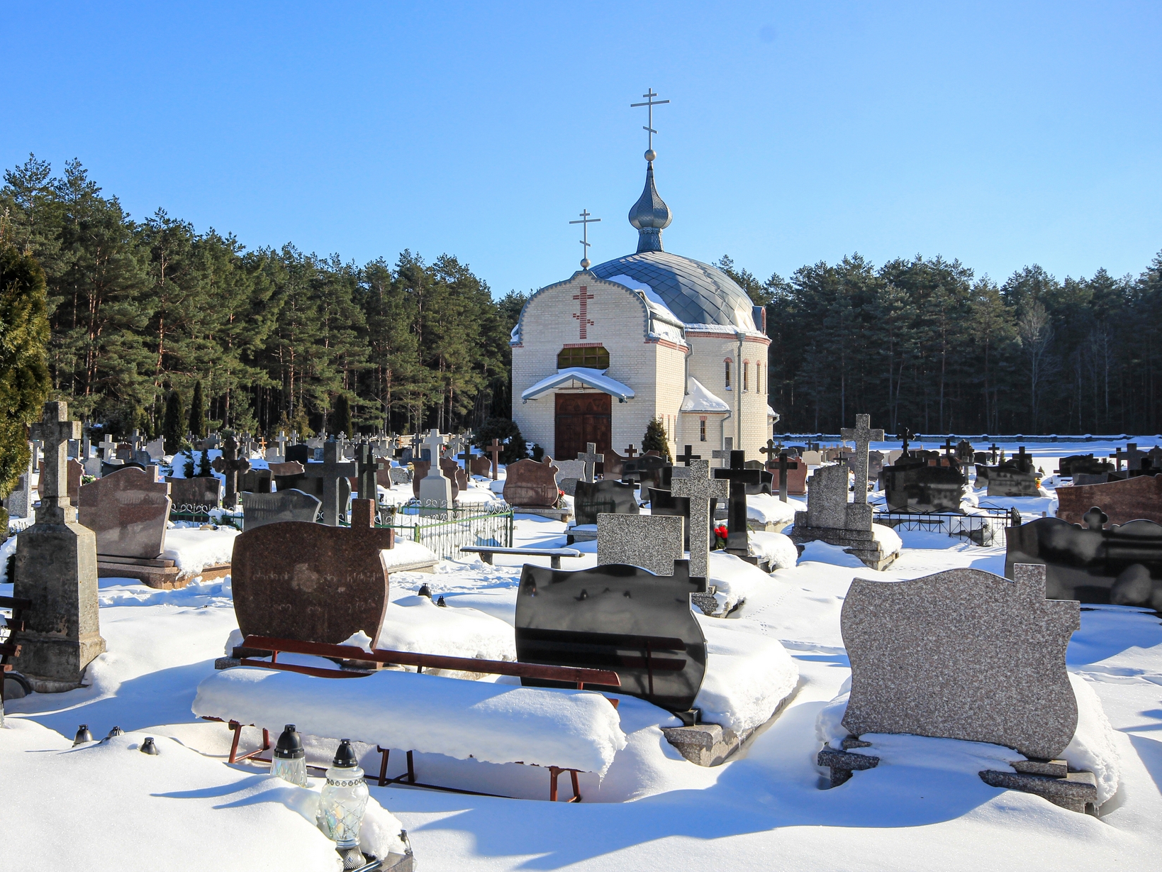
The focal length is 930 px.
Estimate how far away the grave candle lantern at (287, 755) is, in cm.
382.0
